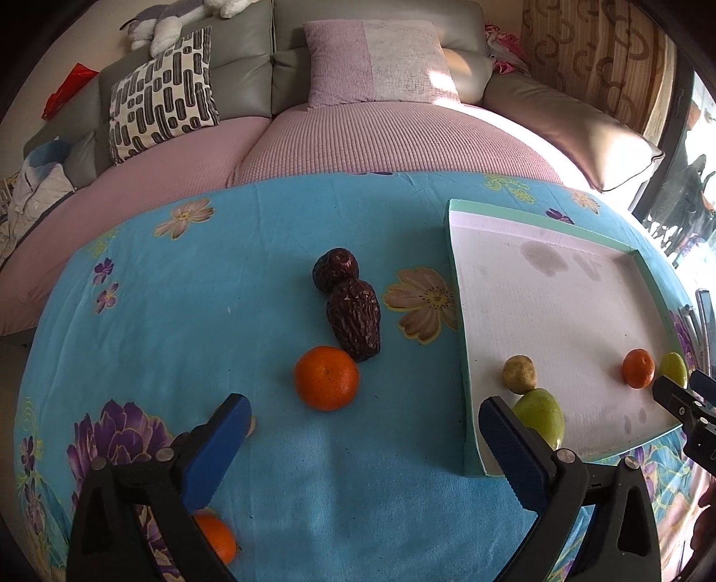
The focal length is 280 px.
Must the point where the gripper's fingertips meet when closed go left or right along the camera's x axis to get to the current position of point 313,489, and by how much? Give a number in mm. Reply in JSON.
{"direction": "left", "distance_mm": 28}

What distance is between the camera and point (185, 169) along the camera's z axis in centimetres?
38.9

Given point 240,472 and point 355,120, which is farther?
point 355,120

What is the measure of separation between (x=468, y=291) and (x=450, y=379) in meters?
0.08

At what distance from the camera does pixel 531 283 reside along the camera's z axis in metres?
0.22

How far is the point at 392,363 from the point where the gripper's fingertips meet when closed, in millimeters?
56

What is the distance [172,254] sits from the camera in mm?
243

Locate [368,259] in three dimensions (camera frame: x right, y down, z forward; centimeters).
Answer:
(0.5, -4.9, 23.6)

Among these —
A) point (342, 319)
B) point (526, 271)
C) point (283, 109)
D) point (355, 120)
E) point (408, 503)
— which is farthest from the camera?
point (283, 109)

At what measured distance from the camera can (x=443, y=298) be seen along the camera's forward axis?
8.42 inches

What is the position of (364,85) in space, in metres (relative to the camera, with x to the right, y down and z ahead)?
(0.004, -0.562, 0.498)

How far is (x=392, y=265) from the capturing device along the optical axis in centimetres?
23.2

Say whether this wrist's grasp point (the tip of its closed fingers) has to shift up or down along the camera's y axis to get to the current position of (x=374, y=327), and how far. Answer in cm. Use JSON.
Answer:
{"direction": "up", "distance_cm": 2.7}

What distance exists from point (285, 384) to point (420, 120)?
541mm

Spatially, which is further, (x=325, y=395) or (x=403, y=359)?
(x=403, y=359)

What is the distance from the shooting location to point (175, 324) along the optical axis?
19.7cm

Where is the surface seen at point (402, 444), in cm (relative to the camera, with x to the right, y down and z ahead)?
(2.4, 7.7, 15.1)

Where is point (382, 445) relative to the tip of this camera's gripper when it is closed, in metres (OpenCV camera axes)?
(0.012, 0.043, 0.021)

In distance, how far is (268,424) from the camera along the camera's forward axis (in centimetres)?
15.7

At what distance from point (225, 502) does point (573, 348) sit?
11.07 inches

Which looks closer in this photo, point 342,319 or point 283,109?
point 342,319

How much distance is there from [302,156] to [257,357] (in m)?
0.34

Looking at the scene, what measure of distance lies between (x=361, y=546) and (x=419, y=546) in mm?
33

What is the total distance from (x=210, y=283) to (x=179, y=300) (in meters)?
0.04

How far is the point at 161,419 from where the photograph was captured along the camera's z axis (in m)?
0.15

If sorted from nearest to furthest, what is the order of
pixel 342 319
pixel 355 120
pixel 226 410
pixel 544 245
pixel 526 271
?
pixel 226 410, pixel 342 319, pixel 526 271, pixel 544 245, pixel 355 120

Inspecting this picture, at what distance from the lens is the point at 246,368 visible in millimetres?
178
